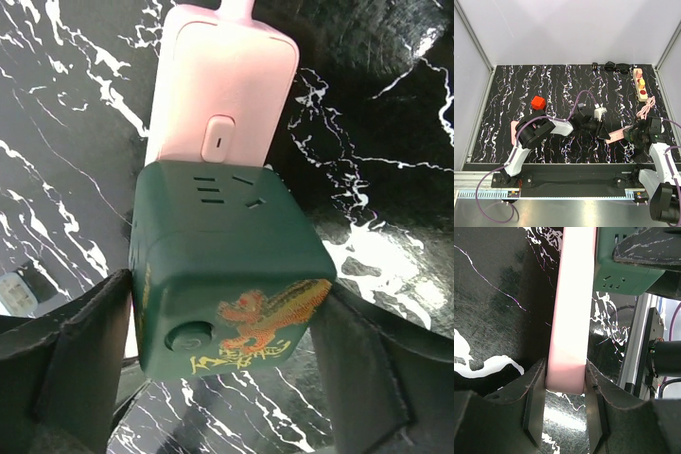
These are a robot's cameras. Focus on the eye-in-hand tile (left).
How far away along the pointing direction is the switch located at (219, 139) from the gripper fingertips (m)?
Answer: 0.026 meters or so.
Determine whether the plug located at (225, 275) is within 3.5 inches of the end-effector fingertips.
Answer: yes
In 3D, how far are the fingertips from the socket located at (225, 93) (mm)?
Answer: That's about 70 millimeters.
